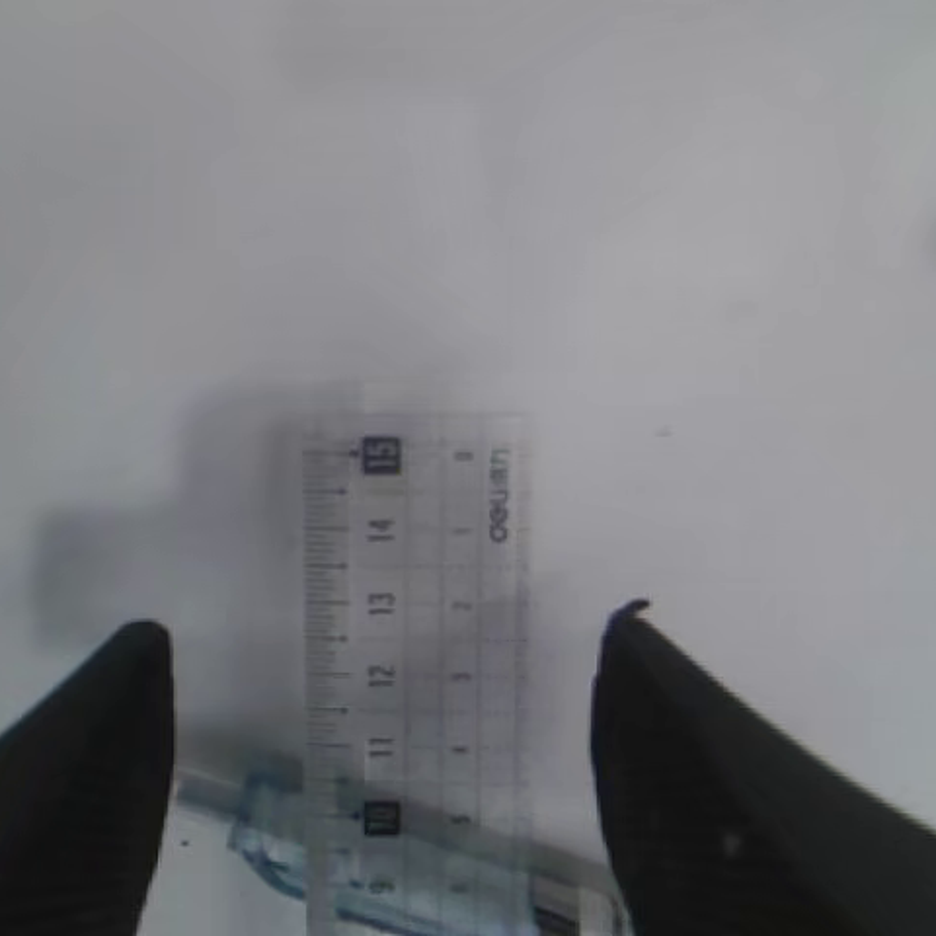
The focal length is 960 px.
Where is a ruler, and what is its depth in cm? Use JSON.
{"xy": [414, 498], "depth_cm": 13.4}
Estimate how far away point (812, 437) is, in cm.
13.3
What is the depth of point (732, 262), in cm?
13.0
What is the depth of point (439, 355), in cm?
13.2
